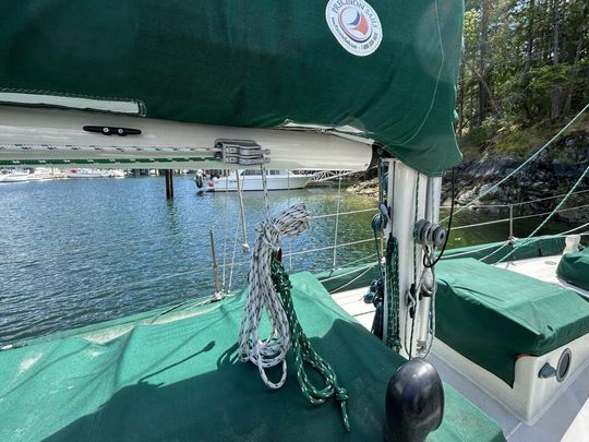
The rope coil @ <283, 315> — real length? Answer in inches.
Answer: Roughly 22.9 inches.
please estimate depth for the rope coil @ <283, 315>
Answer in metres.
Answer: I'd estimate 1.022 metres.
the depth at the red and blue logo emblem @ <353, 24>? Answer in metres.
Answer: Estimated at 0.877 metres.
